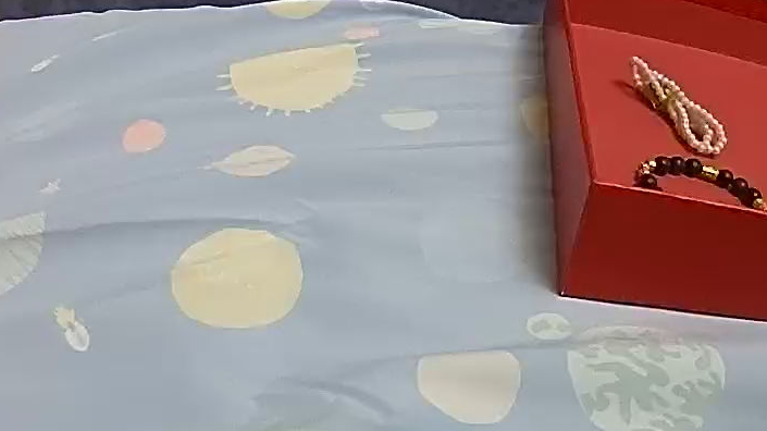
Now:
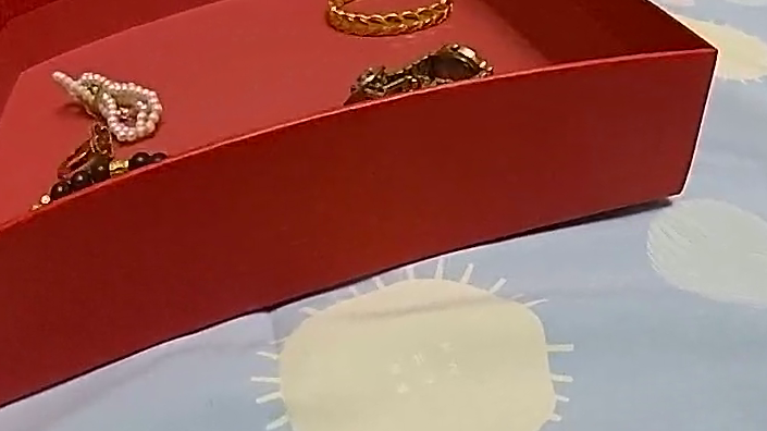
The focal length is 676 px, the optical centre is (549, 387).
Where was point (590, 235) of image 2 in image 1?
out of view
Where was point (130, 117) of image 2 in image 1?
[697, 131]
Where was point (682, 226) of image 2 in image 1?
out of view
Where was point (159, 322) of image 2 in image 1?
out of view
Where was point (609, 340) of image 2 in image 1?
out of view
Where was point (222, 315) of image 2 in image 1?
out of view
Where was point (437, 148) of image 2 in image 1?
out of view
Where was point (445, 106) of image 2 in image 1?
out of view
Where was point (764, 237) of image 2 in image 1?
out of view
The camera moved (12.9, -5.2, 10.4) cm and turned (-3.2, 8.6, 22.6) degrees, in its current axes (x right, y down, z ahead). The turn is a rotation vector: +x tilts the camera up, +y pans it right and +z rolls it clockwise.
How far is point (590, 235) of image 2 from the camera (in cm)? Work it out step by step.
Same point in image 1: out of view, so can't triangulate
Estimated depth ~ 18.3 cm
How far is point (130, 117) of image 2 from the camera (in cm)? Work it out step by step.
Same point in image 1: (697, 131)
Lens distortion: too large to triangulate
Estimated depth ~ 20.3 cm
